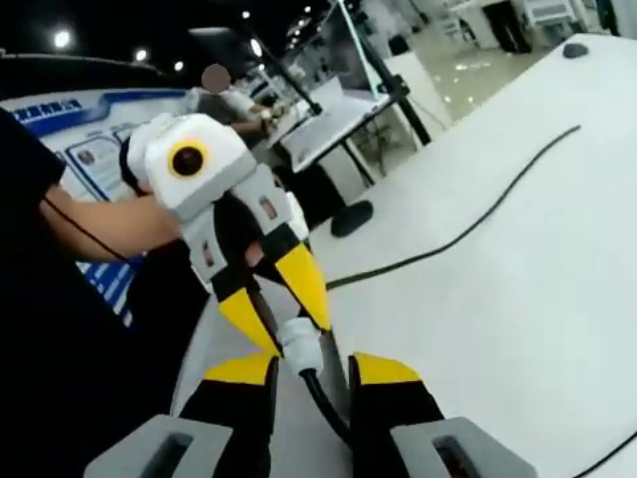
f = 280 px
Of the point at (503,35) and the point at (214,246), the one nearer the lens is the point at (214,246).
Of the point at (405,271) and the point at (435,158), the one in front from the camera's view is the point at (405,271).
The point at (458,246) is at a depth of 356 millimetres.
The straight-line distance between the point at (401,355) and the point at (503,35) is 3749 millimetres.
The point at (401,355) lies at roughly 299 millimetres from the camera.
